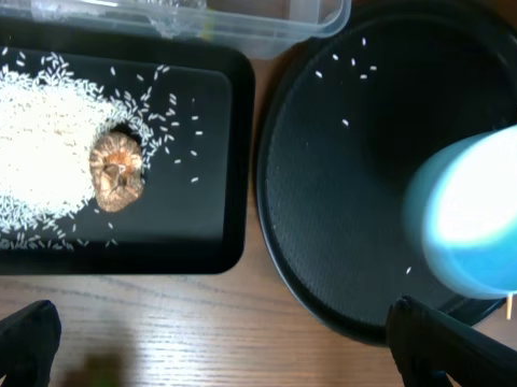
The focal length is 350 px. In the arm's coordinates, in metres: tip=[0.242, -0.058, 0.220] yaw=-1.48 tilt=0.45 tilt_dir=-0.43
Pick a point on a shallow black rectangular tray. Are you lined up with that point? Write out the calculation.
Shallow black rectangular tray: at (180, 229)
Going straight down, the gripper lands at: (165, 213)
Error right in the picture ≈ 0.014 m
Error up in the picture ≈ -0.015 m
Picture right, in the arm's axes = (cos(yaw), sin(yaw)) = (cos(-1.48), sin(-1.48)) = (0.091, -0.996)
Picture up, in the arm's axes = (-sin(yaw), cos(yaw)) = (0.996, 0.091)
Move = error right × picture right + error up × picture up = 0.014 × (0.091, -0.996) + (-0.015) × (0.996, 0.091) = (-0.014, -0.015) m
New position = tip + move = (0.242, -0.058) + (-0.014, -0.015) = (0.228, -0.073) m
Distance to move = √((-0.014)² + (-0.015)²) = 0.021 m
Lined up (within 0.02 m)? 0.021 ≥ 0.02, so no
